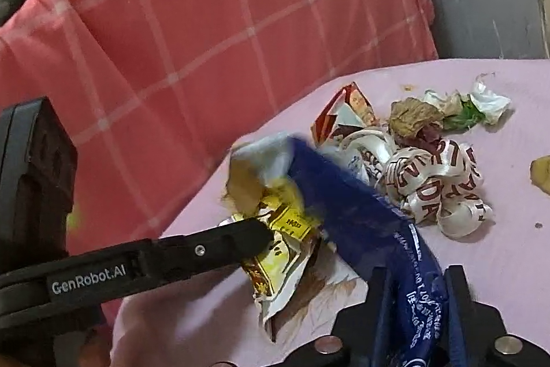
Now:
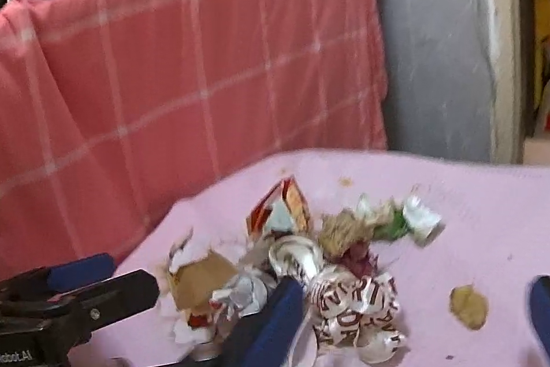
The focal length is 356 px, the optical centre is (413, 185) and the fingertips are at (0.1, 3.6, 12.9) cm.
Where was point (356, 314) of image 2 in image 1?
[436, 181]
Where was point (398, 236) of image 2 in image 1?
[468, 126]
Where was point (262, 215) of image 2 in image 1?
[327, 122]
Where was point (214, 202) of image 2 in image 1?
[276, 127]
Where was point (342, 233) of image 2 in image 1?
[413, 115]
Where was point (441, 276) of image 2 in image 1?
[518, 154]
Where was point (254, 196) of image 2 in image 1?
[317, 111]
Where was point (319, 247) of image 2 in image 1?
[390, 134]
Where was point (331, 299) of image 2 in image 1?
[409, 171]
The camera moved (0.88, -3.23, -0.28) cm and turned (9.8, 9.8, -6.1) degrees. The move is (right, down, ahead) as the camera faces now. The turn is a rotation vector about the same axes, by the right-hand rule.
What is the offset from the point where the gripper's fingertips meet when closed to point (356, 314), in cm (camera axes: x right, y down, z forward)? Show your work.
In image 1: (436, 181)
Lens distortion: too large to triangulate
Estimated depth ≈ 14.8 cm
Right of the camera ≈ -2.5 cm
Down from the camera ≈ 5.7 cm
From the fingertips = (right, down, depth) − fingertips = (-2.5, 5.7, 14.8) − (0.1, 3.6, 12.9) = (-2.6, 2.1, 1.9) cm
Would closing now pinch that exact spot? no
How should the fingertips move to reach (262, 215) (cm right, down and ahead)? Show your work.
In image 1: (327, 122)
Lens distortion: too large to triangulate
Estimated depth ≈ 23.6 cm
Right of the camera ≈ -10.7 cm
Down from the camera ≈ 2.2 cm
From the fingertips = (right, down, depth) − fingertips = (-10.7, 2.2, 23.6) − (0.1, 3.6, 12.9) = (-10.8, -1.4, 10.7) cm
Would closing now pinch that exact spot? no
